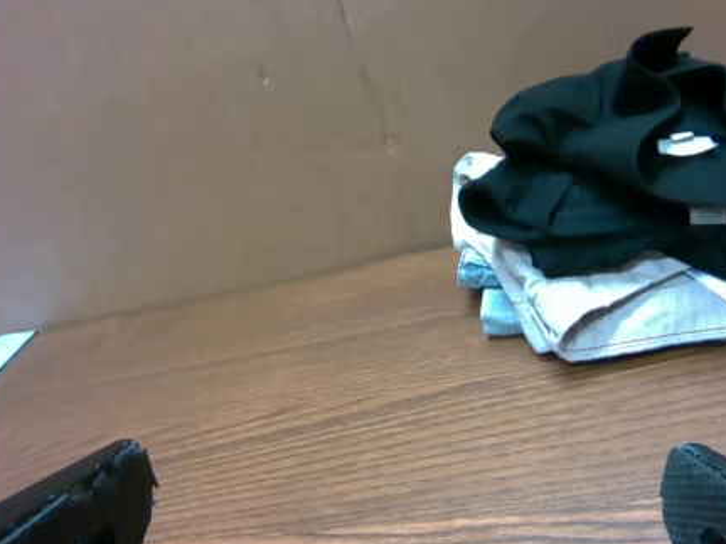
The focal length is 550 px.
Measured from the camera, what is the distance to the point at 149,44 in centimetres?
57.4

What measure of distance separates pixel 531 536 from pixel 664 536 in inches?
2.53

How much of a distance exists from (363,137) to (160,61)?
0.728 ft

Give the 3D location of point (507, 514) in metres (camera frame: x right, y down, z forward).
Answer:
(0.080, 0.133, 0.294)

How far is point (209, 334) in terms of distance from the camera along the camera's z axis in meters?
0.634

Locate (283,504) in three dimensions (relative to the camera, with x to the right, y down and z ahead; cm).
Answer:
(-5.1, 15.1, 35.9)

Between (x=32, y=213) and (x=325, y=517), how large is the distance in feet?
1.930

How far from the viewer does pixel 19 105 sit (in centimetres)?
63.7

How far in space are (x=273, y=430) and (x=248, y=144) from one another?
32.6cm

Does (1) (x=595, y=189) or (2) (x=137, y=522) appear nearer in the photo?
(2) (x=137, y=522)

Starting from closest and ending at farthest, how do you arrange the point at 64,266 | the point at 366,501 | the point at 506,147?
the point at 366,501 → the point at 506,147 → the point at 64,266

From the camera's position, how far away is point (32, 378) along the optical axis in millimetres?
685

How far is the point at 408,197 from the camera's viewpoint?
619 mm

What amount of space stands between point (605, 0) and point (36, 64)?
0.585m

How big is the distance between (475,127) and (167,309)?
1.530ft

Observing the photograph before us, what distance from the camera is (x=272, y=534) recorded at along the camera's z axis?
0.339 meters

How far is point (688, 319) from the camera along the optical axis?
0.340 metres

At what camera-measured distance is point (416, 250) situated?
65.1cm

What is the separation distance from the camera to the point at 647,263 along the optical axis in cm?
34.7

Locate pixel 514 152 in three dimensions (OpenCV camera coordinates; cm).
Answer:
(10.8, -8.5, 37.9)

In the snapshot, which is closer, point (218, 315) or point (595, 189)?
point (595, 189)

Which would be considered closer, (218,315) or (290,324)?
(290,324)

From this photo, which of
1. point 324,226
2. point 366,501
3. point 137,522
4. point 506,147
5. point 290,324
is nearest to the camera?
point 137,522
